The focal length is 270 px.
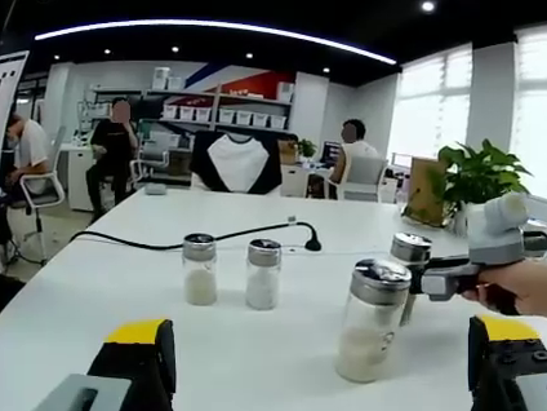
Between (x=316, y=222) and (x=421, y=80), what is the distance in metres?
3.61

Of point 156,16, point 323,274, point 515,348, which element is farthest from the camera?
point 156,16

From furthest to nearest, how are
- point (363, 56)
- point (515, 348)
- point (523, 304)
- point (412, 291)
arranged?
point (363, 56), point (412, 291), point (523, 304), point (515, 348)

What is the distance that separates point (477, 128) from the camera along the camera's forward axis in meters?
2.16

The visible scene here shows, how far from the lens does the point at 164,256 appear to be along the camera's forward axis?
1.521 feet

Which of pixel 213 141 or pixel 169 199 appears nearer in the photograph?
pixel 169 199

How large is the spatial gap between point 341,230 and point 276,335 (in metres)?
0.49

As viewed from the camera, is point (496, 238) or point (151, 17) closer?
point (496, 238)

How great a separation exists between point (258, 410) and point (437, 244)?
0.70 metres

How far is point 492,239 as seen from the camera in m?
0.20

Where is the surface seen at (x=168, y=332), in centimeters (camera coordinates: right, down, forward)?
(-4.6, 5.2, 9.9)

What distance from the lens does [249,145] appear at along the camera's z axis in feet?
4.39

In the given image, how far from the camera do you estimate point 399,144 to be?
370.0 centimetres

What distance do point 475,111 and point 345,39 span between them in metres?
2.37

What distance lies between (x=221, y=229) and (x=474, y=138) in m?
2.82

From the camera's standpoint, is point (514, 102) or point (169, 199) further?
point (514, 102)

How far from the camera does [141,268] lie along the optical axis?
40.8cm

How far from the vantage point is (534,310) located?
0.525ft

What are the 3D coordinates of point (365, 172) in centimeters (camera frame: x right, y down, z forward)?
(89.7, -32.5, 253.4)

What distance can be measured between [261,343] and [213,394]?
9.4cm

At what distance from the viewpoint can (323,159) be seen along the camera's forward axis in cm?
341.8

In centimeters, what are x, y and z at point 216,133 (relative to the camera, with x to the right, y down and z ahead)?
(-28.7, -34.3, 127.3)

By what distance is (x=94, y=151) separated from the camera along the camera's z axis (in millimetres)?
2601
